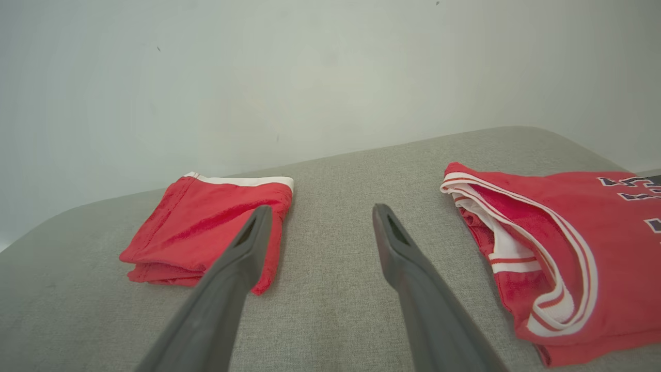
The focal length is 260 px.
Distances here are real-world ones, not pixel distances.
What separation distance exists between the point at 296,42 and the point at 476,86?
40.7cm

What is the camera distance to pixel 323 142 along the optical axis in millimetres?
637

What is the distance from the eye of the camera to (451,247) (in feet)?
0.750

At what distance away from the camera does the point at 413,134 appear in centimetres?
62.2

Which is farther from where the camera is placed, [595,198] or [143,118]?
[143,118]

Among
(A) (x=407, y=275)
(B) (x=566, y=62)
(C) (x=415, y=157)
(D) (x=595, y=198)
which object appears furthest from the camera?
(B) (x=566, y=62)

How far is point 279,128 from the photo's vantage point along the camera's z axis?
2.036 ft

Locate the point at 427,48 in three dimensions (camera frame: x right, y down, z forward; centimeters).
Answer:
(20.5, -32.6, 51.9)

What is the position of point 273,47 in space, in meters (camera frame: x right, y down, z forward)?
(-0.118, -0.329, 0.523)

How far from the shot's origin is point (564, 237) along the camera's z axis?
18.5cm

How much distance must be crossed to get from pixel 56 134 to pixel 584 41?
1.272m

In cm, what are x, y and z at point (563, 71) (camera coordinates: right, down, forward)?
(51.9, -29.5, 53.1)

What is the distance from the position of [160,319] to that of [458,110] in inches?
26.39

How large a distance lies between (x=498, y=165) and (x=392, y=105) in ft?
1.068

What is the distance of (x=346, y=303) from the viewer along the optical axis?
20.8 centimetres

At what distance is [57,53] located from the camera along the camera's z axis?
52.7 cm

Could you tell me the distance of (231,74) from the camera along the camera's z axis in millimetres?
553

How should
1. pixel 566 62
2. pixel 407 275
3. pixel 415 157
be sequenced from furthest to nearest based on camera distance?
pixel 566 62, pixel 415 157, pixel 407 275

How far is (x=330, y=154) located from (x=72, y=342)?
560mm

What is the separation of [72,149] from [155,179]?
224mm

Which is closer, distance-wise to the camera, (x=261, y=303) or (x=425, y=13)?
(x=261, y=303)

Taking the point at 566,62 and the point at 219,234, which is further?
the point at 566,62

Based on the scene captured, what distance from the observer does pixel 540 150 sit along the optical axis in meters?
0.348
